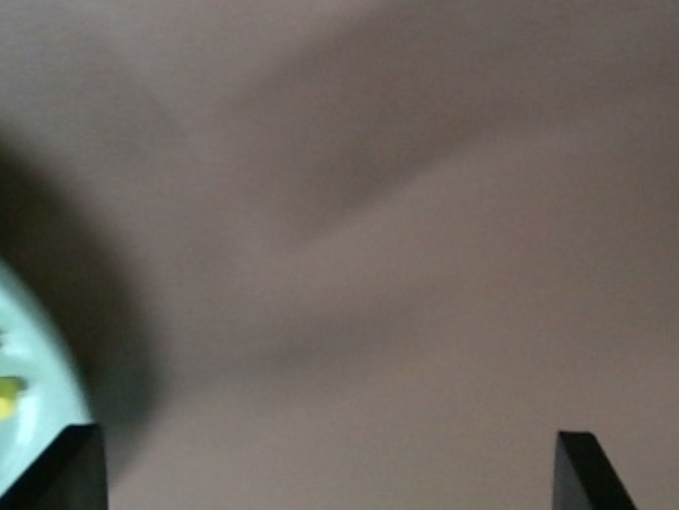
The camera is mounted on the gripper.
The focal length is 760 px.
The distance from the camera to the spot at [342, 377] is twenty-five centimetres.
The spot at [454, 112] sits twenty centimetres from the camera.
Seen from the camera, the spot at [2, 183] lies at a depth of twenty-one centimetres.
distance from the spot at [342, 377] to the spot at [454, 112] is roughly ten centimetres
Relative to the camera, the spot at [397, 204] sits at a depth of twenty-one centimetres.
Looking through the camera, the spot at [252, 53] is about nineteen centimetres away.
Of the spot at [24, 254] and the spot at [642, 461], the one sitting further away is the spot at [642, 461].
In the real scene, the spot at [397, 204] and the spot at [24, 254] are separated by eleven centimetres, point to point.
